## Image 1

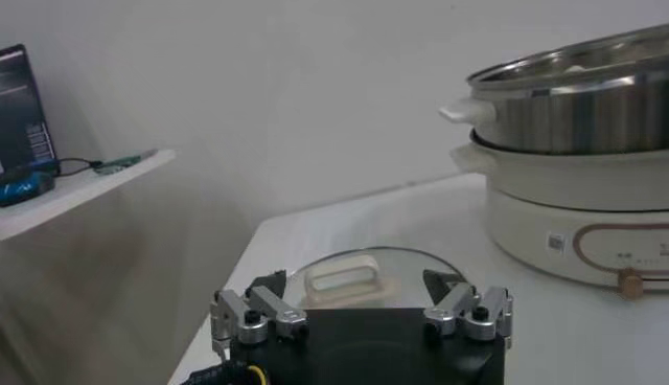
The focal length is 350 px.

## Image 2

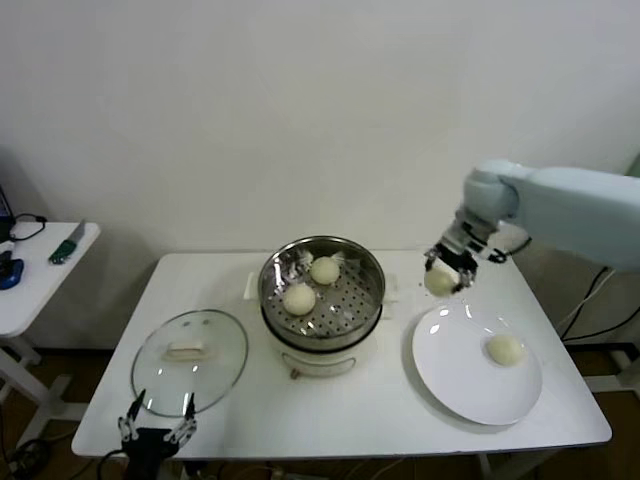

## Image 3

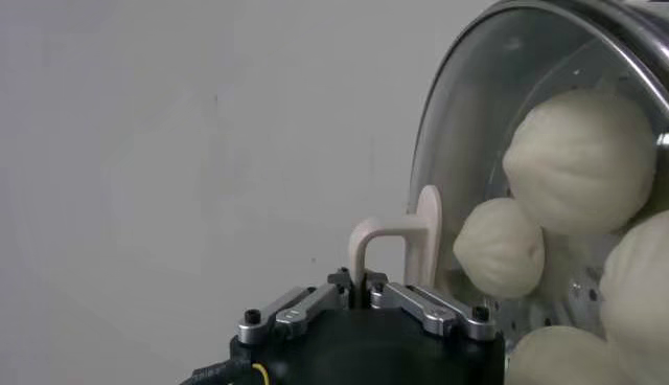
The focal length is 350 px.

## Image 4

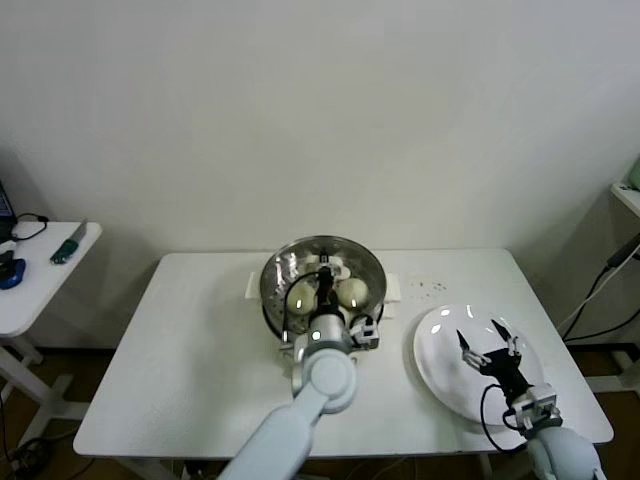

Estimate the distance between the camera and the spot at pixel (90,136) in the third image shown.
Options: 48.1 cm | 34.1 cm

48.1 cm

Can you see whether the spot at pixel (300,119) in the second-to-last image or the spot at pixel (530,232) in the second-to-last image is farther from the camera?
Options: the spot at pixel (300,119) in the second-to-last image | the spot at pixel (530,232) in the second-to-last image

the spot at pixel (300,119) in the second-to-last image

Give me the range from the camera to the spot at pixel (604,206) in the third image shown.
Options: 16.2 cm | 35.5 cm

16.2 cm

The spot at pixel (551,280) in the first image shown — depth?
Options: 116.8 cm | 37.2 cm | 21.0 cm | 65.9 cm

37.2 cm

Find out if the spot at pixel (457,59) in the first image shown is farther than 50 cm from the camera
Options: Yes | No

Yes

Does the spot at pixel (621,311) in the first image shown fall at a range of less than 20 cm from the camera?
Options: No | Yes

No

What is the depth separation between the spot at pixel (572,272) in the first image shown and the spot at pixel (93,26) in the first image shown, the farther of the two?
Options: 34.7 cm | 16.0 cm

34.7 cm

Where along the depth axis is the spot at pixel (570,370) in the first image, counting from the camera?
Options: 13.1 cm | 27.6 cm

27.6 cm

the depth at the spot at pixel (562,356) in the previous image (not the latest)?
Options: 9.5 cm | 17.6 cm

17.6 cm

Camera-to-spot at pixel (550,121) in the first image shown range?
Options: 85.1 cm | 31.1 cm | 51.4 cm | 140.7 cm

31.1 cm

